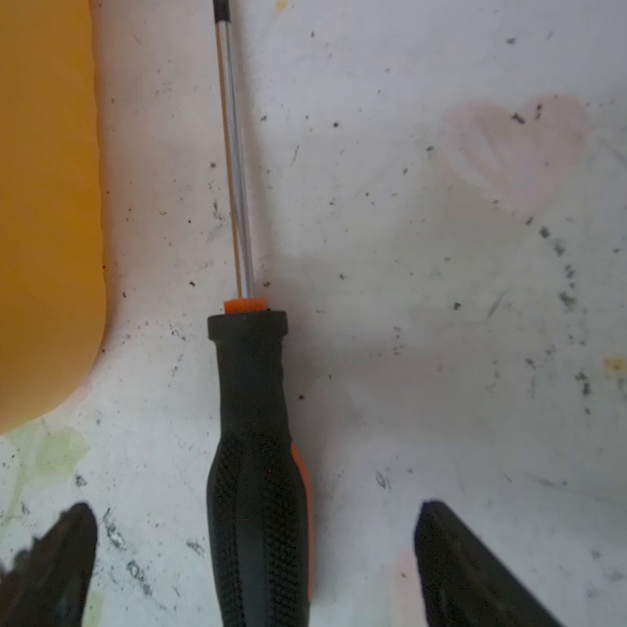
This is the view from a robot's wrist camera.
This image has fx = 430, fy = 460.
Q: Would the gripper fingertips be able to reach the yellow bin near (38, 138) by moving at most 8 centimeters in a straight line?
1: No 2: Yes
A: 1
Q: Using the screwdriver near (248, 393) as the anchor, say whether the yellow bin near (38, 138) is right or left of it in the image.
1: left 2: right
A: 1
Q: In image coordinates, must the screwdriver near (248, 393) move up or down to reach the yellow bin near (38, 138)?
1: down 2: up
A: 2
